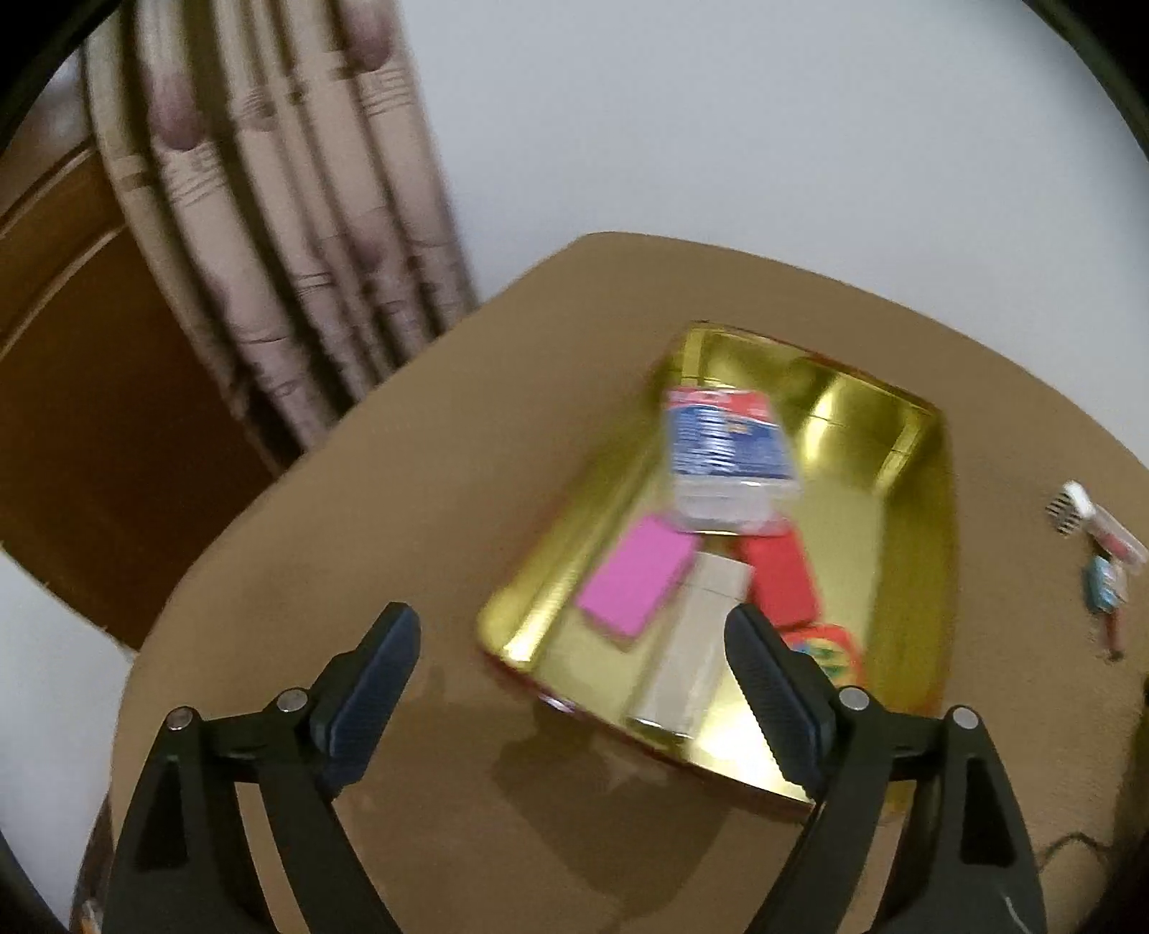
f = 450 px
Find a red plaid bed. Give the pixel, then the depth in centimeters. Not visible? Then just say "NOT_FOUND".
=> NOT_FOUND
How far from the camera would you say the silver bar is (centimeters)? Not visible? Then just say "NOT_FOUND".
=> I'd estimate 16.1 cm.
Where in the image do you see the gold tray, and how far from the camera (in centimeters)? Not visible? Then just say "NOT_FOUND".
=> (x=927, y=504), 18.6 cm
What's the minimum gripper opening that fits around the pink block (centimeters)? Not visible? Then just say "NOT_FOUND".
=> Around 3.3 cm, I'd say.
